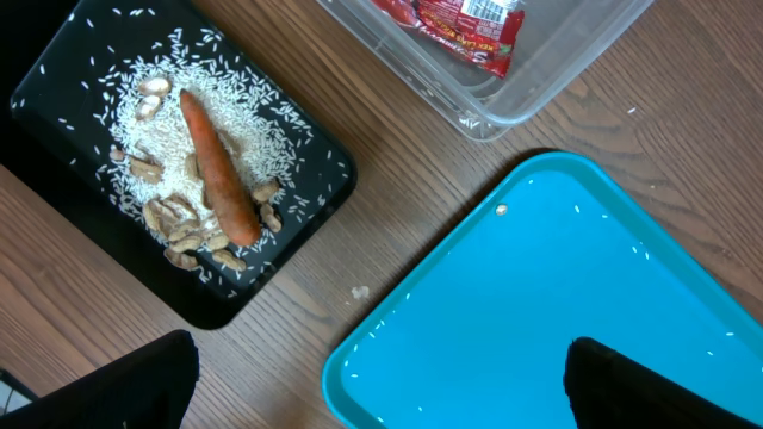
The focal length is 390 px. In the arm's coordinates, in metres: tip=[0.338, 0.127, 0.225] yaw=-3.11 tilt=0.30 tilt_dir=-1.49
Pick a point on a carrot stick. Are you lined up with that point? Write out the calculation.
Carrot stick: pixel (217, 167)
Going straight down, the gripper lands at: (386, 213)
Error right in the picture ≈ -0.132 m
Error up in the picture ≈ 0.037 m
Picture right, in the arm's axes = (cos(yaw), sin(yaw)) = (cos(-3.11), sin(-3.11)) = (-1.000, -0.032)
Picture up, in the arm's axes = (-sin(yaw), cos(yaw)) = (0.032, -1.000)
Move = error right · picture right + error up · picture up = -0.132 · (-1.000, -0.032) + 0.037 · (0.032, -1.000) = (0.133, -0.033) m
New position = tip + move = (0.338, 0.127) + (0.133, -0.033) = (0.471, 0.094) m
Length of the move = √(0.133² + (-0.033)²) = 0.137 m
Lined up (within 0.02 m)? 0.137 ≥ 0.02, so no
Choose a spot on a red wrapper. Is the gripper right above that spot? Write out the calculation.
Red wrapper: pixel (459, 24)
Going straight down, the gripper lands at: (386, 213)
Error right in the picture ≈ 0.050 m
Error up in the picture ≈ 0.140 m
Picture right, in the arm's axes = (cos(yaw), sin(yaw)) = (cos(-3.11), sin(-3.11)) = (-1.000, -0.032)
Picture up, in the arm's axes = (-sin(yaw), cos(yaw)) = (0.032, -1.000)
Move = error right · picture right + error up · picture up = 0.050 · (-1.000, -0.032) + 0.140 · (0.032, -1.000) = (-0.046, -0.142) m
New position = tip + move = (0.338, 0.127) + (-0.046, -0.142) = (0.292, -0.015) m
Length of the move = √((-0.046)² + (-0.142)²) = 0.149 m
Lined up (within 0.02 m)? 0.149 ≥ 0.02, so no
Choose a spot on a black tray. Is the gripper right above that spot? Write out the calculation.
Black tray: pixel (310, 155)
Going straight down, the gripper lands at: (386, 213)
Error right in the picture ≈ -0.063 m
Error up in the picture ≈ 0.047 m
Picture right, in the arm's axes = (cos(yaw), sin(yaw)) = (cos(-3.11), sin(-3.11)) = (-1.000, -0.032)
Picture up, in the arm's axes = (-sin(yaw), cos(yaw)) = (0.032, -1.000)
Move = error right · picture right + error up · picture up = -0.063 · (-1.000, -0.032) + 0.047 · (0.032, -1.000) = (0.065, -0.045) m
New position = tip + move = (0.338, 0.127) + (0.065, -0.045) = (0.403, 0.082) m
Length of the move = √(0.065² + (-0.045)²) = 0.079 m
Lined up (within 0.02 m)? 0.079 ≥ 0.02, so no
